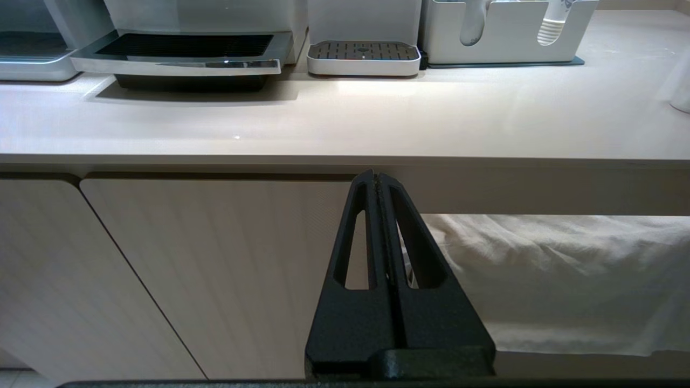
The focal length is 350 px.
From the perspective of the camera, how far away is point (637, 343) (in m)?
0.757

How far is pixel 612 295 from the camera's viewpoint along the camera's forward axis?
0.749 meters

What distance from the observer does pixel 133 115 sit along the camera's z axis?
490 mm

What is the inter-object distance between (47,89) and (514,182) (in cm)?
70.7

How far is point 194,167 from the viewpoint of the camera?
442 millimetres

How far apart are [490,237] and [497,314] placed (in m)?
0.182

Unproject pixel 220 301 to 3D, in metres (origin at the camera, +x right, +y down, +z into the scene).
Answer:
(-0.223, 0.185, 0.633)

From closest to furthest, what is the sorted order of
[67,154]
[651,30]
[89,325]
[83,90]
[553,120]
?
[67,154], [553,120], [83,90], [89,325], [651,30]

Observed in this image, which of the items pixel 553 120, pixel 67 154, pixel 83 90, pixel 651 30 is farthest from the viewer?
pixel 651 30

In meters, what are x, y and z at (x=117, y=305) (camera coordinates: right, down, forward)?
(-0.422, 0.199, 0.652)

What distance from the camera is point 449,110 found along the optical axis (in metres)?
0.505

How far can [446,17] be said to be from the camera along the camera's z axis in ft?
1.880

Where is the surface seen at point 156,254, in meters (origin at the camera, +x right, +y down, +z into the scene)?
(-0.291, 0.087, 0.543)

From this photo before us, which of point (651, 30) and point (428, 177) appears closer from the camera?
point (428, 177)

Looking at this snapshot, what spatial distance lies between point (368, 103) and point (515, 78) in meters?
0.269

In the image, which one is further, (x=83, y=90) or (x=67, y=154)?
(x=83, y=90)

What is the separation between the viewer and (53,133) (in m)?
0.454

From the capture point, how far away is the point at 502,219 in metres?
0.770

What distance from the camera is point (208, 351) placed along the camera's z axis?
2.551ft

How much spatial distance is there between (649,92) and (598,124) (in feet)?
0.564

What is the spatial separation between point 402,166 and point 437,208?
0.092 metres

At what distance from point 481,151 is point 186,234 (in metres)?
0.417
